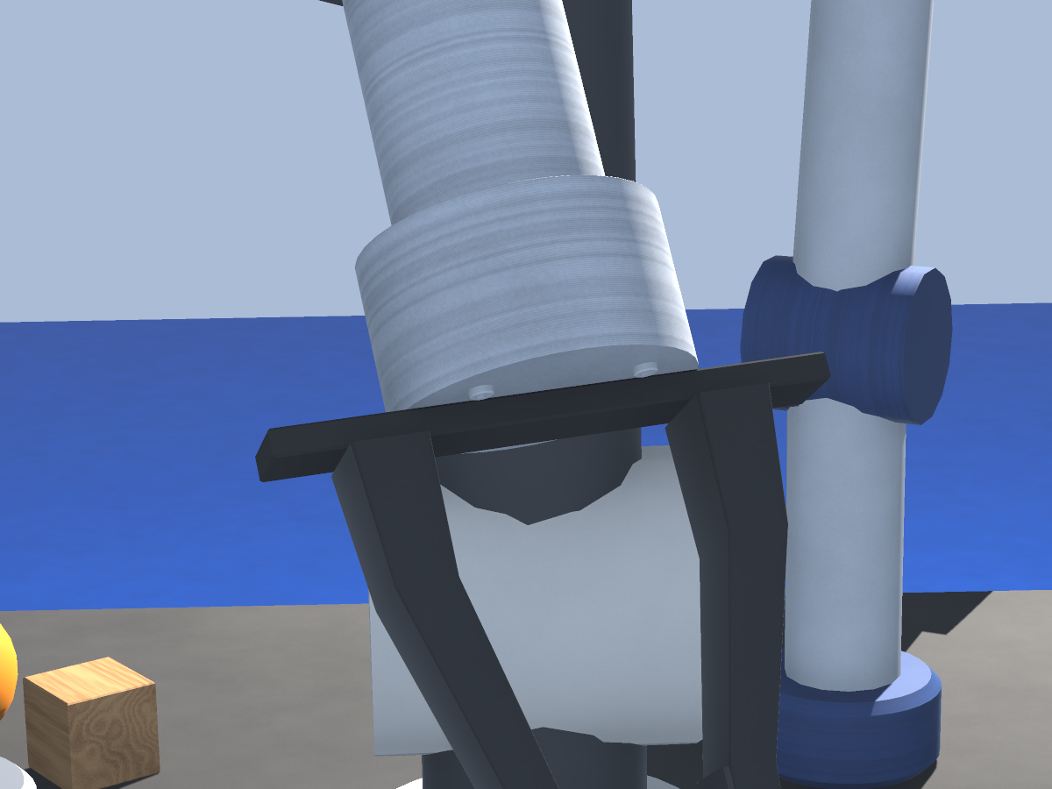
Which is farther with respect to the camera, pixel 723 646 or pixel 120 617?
pixel 120 617

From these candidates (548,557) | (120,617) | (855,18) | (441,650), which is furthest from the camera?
(120,617)

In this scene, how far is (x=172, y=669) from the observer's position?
109.9 cm

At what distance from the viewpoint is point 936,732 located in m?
0.97

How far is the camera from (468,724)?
0.47 metres

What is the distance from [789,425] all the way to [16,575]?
2.91m

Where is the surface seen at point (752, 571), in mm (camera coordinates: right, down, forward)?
(44, 35, 496)

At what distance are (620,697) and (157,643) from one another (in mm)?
396

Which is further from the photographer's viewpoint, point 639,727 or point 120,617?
point 120,617

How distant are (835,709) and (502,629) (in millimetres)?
219

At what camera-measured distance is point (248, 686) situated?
1.08 meters

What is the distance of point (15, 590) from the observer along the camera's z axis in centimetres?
366.3

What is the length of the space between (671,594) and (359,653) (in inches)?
14.17

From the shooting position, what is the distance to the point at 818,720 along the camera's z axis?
952 millimetres

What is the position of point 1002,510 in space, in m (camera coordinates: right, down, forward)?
(0.747, 0.182, 3.977)

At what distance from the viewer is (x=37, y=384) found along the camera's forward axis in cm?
488.9

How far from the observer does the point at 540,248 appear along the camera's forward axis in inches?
19.05
